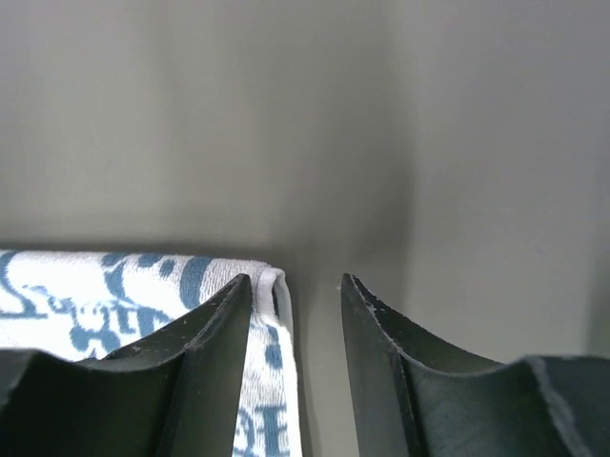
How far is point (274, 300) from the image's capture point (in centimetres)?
15.3

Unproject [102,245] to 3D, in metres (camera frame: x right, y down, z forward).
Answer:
(-0.104, 0.007, 0.190)

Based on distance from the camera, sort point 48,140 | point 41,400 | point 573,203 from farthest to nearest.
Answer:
1. point 48,140
2. point 573,203
3. point 41,400

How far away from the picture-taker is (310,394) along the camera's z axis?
174 millimetres

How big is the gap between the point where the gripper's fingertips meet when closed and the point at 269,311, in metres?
0.02

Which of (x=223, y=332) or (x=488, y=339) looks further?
(x=488, y=339)

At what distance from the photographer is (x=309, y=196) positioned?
0.16m

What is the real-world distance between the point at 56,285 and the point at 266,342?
0.11 meters

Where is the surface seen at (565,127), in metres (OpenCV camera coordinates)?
(0.090, -0.036, 0.127)

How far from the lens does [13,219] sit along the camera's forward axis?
0.20m

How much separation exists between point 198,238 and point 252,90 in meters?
0.07

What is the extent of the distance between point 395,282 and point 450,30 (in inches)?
3.77

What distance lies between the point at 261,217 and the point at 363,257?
47mm

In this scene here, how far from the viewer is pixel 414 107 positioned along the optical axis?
0.456 ft

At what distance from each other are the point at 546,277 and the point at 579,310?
17 mm

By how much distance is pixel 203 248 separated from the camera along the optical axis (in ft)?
0.57

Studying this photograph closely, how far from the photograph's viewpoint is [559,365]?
3.4cm

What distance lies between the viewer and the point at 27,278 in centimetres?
19.0

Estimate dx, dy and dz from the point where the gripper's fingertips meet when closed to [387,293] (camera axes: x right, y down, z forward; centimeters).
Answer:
(3.8, 0.6, 0.6)

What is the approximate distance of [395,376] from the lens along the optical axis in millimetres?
66

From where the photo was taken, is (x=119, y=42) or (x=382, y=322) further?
(x=119, y=42)

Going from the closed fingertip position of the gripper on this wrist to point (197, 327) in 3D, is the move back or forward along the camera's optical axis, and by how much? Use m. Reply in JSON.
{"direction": "back", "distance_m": 0.059}

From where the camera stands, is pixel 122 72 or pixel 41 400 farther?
pixel 122 72

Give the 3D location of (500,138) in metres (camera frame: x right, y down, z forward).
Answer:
(0.070, -0.034, 0.133)

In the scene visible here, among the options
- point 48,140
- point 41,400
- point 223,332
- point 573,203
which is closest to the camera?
point 41,400

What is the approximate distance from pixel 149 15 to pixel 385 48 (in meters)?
0.10

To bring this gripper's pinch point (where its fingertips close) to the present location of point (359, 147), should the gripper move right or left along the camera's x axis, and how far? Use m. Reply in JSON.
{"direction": "right", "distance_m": 0.025}
